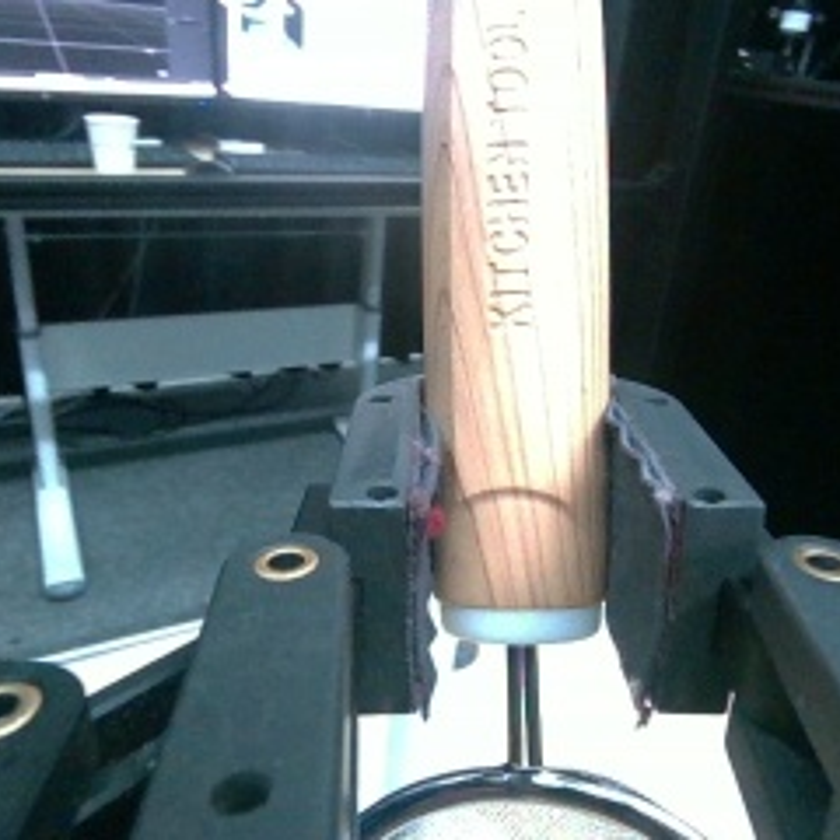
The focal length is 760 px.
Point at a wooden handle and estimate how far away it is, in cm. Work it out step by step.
Position in the image: (516, 78)
Edges: (425, 308), (607, 308)
Span in pixels = 607 − 425 = 182 px
Physical span ≈ 2.4 cm
Depth = focal length × physical span ÷ span in pixels = 760 × 2.4 ÷ 182 = 10.0 cm
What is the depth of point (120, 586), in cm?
139.9
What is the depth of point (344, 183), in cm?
108.9
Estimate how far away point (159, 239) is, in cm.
170.7
